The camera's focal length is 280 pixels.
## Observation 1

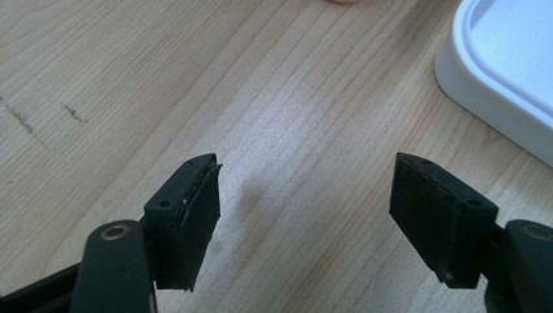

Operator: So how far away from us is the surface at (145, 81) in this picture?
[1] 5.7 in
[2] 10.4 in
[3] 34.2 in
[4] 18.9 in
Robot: 1
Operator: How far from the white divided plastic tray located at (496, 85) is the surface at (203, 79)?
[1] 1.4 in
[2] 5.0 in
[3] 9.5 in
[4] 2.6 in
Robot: 2
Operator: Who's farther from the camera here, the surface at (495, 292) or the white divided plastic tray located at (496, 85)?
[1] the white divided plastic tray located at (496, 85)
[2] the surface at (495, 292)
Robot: 1
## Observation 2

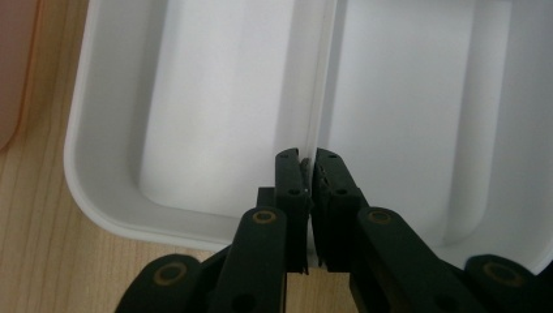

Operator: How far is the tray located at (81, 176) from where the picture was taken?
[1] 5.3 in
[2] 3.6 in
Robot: 2
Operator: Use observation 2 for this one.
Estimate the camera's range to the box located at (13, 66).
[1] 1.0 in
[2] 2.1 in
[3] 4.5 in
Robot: 3
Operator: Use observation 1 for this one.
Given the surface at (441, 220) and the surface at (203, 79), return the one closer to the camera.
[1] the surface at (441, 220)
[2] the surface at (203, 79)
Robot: 1
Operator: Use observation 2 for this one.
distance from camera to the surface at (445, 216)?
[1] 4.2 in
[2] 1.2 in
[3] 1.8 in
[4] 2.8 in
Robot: 1
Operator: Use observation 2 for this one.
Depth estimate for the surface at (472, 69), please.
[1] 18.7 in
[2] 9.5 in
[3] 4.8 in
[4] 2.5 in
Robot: 3
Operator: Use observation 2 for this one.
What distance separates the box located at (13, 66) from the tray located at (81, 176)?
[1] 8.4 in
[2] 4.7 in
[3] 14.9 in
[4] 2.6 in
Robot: 4
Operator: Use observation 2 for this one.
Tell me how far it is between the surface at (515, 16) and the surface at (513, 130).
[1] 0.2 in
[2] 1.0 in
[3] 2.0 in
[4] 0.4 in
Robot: 3
